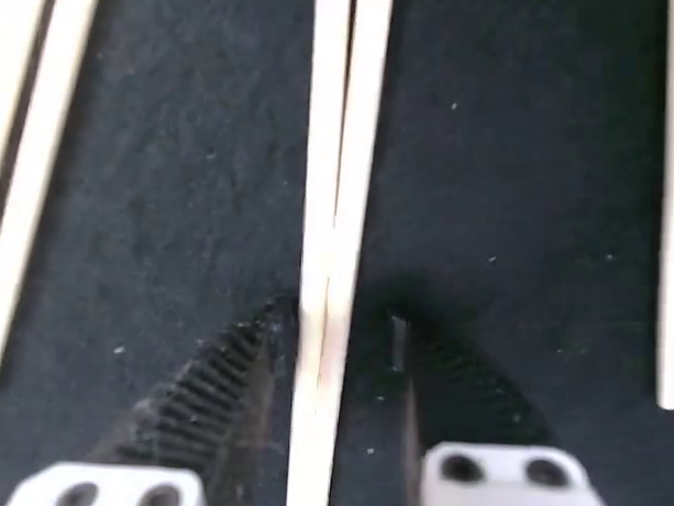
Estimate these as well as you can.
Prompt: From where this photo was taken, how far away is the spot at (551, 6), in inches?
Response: 3.8 inches

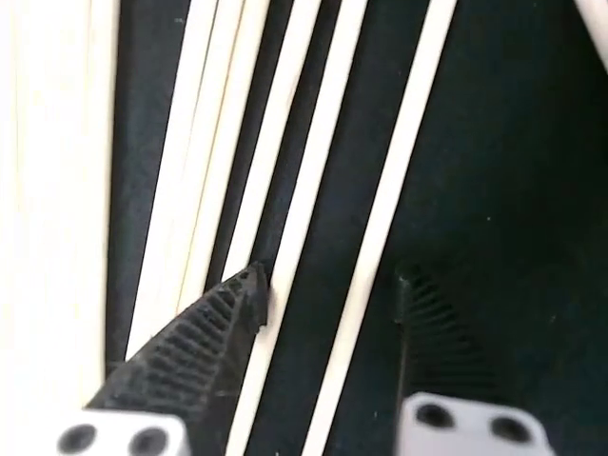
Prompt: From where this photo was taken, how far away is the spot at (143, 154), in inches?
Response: 5.6 inches

